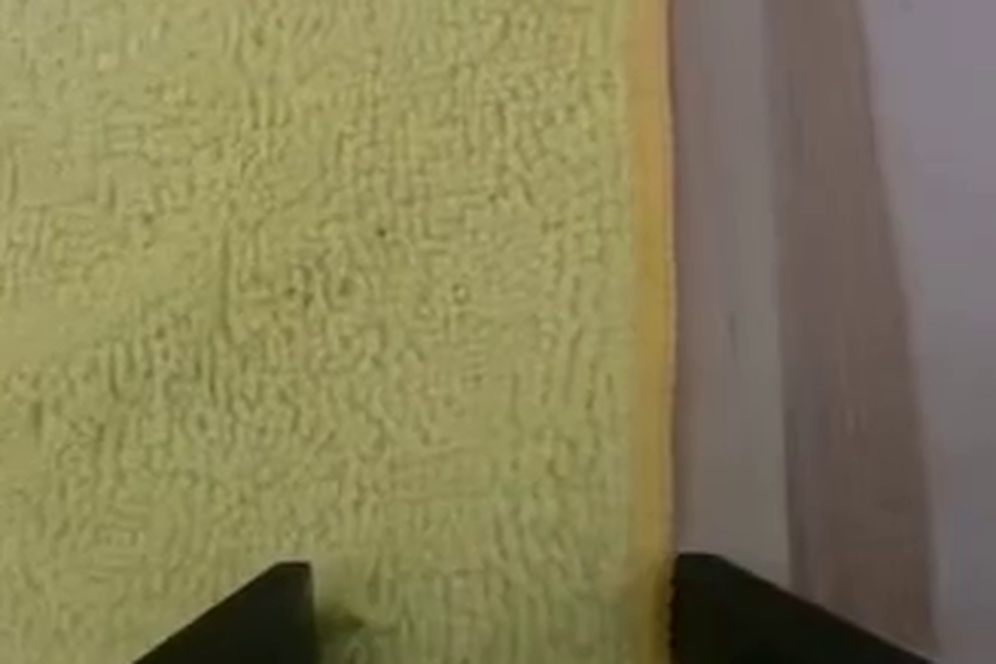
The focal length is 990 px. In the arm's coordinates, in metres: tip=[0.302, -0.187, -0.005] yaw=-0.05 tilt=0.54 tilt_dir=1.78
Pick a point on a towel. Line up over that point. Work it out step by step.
Towel: pixel (38, 223)
Spot straight below the gripper: (486, 602)
Gap right in the image ≈ -0.055 m
Gap up in the image ≈ 0.047 m
Image right, in the arm's axes = (cos(yaw), sin(yaw)) = (cos(-0.05), sin(-0.05)) = (0.999, -0.050)
Image up, in the arm's axes = (-sin(yaw), cos(yaw)) = (0.050, 0.999)
Move = gap right · image right + gap up · image up = -0.055 · (0.999, -0.050) + 0.047 · (0.050, 0.999) = (-0.053, 0.050) m
Goal = tip + move = (0.302, -0.187) + (-0.053, 0.050) = (0.249, -0.137) m
Length of the move = √((-0.053)² + 0.050²) = 0.073 m
Lined up before moving (within 0.02 m)? 0.073 ≥ 0.02, so no
